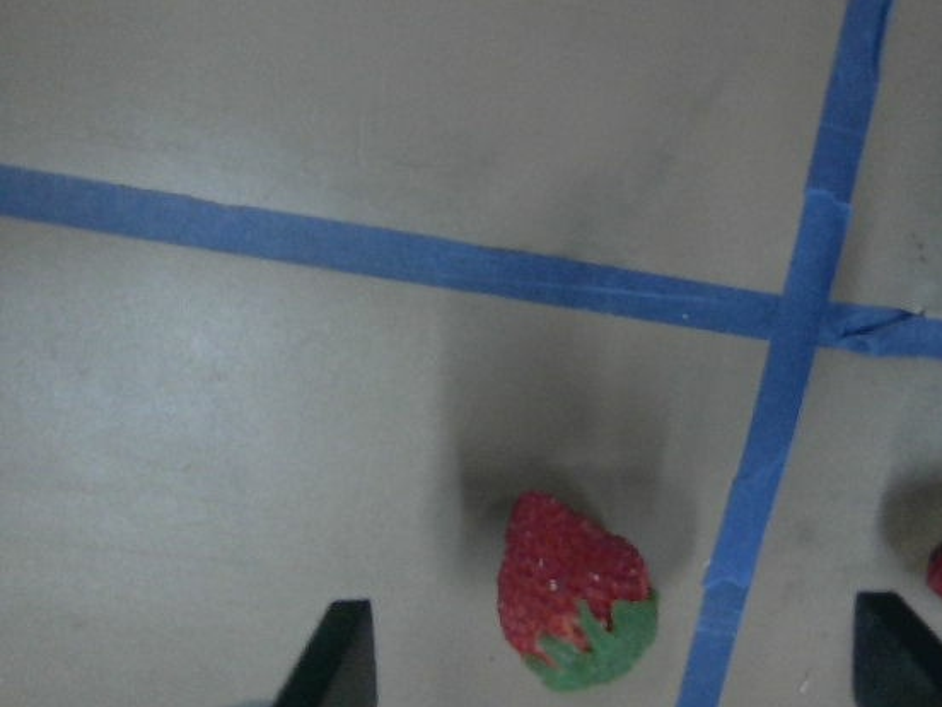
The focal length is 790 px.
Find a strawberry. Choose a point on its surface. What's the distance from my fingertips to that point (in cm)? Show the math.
Where the fingertips would meet: pixel (608, 614), depth ≈ 16.0 cm
Strawberry: pixel (574, 598), depth ≈ 14.9 cm
Ahead = object depth - fingertip depth = 14.9 - 16.0 = -1.1 cm
Right of the fingertips ≈ -0.7 cm
Down from the fingertips ≈ -0.7 cm
Total distance = √(ahead² + right² + down²) = √((-1.1)² + (-0.7)² + (-0.7)²) = 1.5 cm
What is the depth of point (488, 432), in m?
0.169
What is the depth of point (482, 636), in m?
0.181
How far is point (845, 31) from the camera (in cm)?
15.4
